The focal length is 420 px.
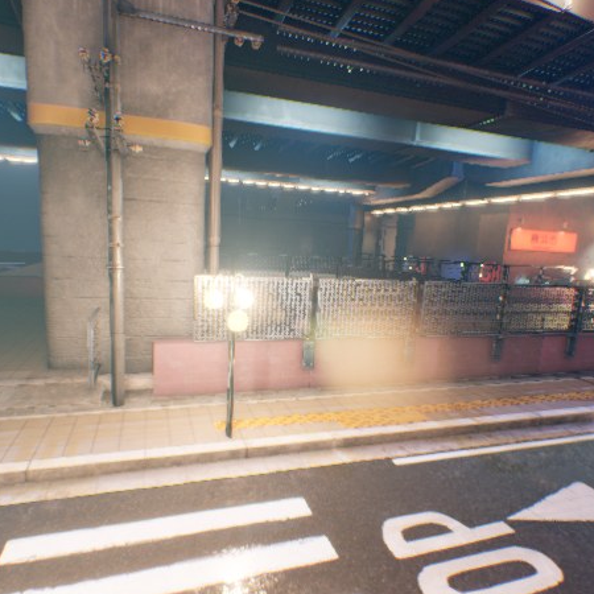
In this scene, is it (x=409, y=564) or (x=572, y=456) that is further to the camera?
(x=572, y=456)

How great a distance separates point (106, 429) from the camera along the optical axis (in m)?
6.20

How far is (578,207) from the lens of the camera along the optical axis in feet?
115

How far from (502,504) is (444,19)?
13.3 m

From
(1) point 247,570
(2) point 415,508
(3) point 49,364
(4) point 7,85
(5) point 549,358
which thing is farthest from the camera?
(4) point 7,85

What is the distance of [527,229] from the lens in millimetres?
33711

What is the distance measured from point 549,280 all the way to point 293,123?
79.6 feet

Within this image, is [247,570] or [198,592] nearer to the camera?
[198,592]

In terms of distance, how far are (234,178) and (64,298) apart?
92.8 feet

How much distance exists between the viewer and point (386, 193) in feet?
122

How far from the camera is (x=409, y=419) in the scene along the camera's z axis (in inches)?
286

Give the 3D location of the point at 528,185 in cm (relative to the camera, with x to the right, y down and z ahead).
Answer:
(1336, -635, 2509)

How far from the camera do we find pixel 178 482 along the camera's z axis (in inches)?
208

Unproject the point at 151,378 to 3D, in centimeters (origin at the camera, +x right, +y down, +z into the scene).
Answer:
(-278, 157, 791)

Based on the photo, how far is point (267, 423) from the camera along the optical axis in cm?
676

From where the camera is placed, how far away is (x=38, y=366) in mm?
8415

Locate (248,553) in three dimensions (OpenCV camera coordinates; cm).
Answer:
(-49, 261, 412)

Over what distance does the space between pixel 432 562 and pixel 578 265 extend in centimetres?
3919

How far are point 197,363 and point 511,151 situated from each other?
21853 mm

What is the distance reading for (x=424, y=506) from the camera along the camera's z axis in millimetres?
5117

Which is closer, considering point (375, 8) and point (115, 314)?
point (115, 314)

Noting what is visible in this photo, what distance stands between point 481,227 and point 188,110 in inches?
1263

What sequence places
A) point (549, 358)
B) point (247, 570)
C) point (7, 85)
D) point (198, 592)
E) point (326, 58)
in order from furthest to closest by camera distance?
1. point (7, 85)
2. point (326, 58)
3. point (549, 358)
4. point (247, 570)
5. point (198, 592)
